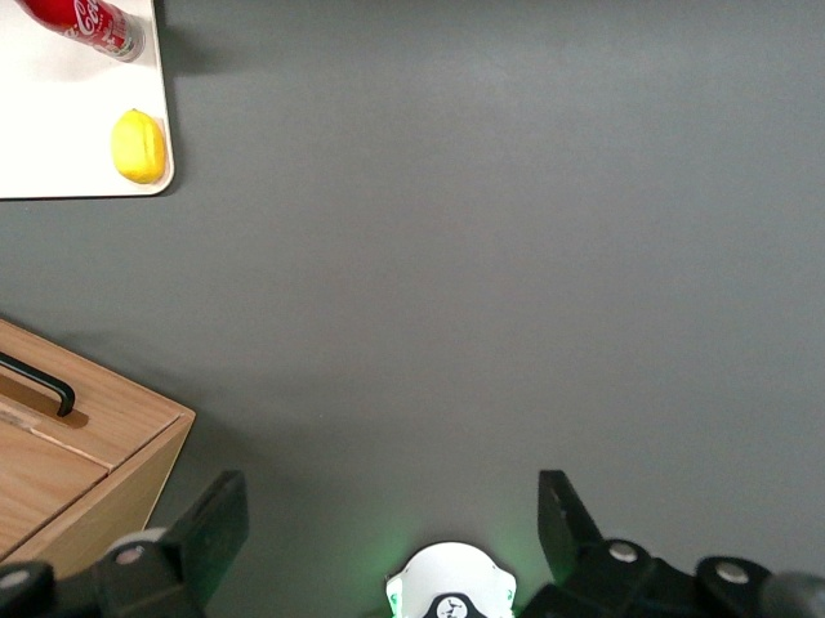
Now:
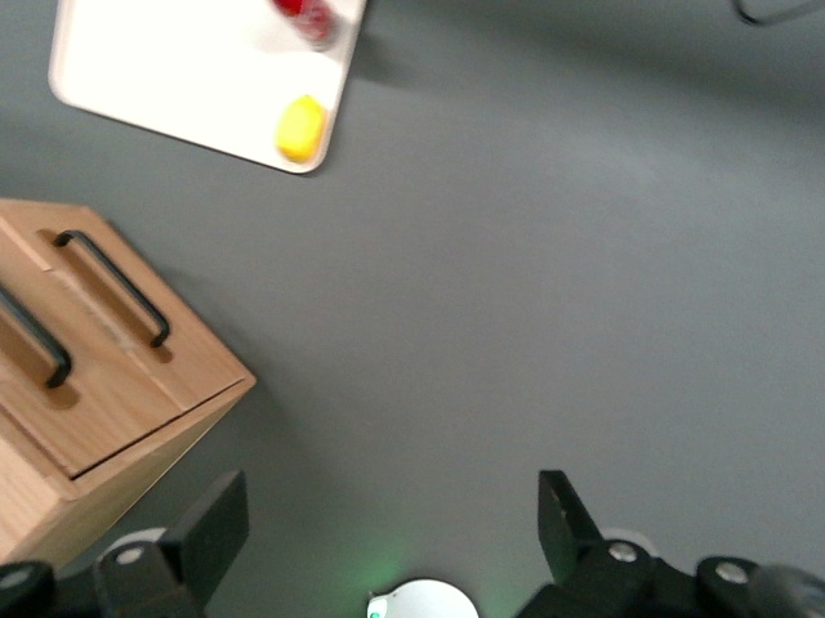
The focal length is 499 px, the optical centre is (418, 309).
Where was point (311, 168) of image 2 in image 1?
[166, 183]
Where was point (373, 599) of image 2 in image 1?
[389, 581]
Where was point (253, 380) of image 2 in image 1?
[192, 414]
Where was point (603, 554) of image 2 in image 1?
on the gripper
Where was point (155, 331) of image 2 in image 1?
[58, 400]
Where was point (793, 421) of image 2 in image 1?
[723, 270]
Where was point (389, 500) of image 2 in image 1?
[369, 482]
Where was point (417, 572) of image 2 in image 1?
[426, 541]
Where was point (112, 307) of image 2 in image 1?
[2, 391]
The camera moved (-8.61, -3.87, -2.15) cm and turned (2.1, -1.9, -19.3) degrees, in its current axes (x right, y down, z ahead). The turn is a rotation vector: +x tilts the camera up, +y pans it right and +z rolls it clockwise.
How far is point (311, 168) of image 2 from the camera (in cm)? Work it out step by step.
Match in image 1: (166, 183)
Lens distortion: small
Corrected for the turn = (166, 183) rotated by (-2.1, 1.9, 19.3) degrees = (240, 132)
Shift in x = 240 - 311 = -71 px
Pixels from centre = 240 - 418 = -178 px
Depth = (focal length * move right - pixels from centre * move ahead) / shift = (499 * (-8.61) - (-178) * (-2.15)) / (-71) = (-4296.39 - 382.7) / (-71) = -4679.09 / (-71) = 65.9 cm
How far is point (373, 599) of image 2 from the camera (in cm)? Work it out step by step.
Match in image 1: (389, 581)
Lens distortion: small
Corrected for the turn = (389, 581) rotated by (-2.1, 1.9, 19.3) degrees = (312, 581)
Shift in x = 312 - 373 = -61 px
Pixels from centre = 312 - 418 = -106 px
Depth = (focal length * move right - pixels from centre * move ahead) / shift = (499 * (-8.61) - (-106) * (-2.15)) / (-61) = (-4296.39 - 227.9) / (-61) = -4524.29 / (-61) = 74.2 cm
